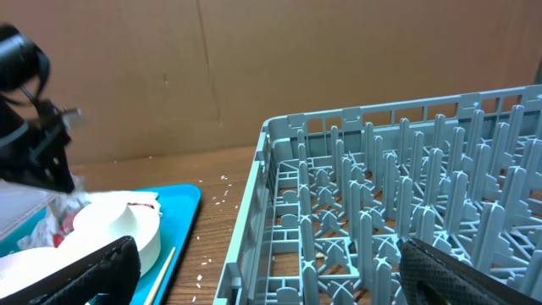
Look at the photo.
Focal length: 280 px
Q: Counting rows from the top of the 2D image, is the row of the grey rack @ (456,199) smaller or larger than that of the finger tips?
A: smaller
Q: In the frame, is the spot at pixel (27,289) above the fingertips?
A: no
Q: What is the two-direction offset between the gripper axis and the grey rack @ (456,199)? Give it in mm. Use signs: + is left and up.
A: (-199, -96)
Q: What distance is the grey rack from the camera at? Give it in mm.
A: 290
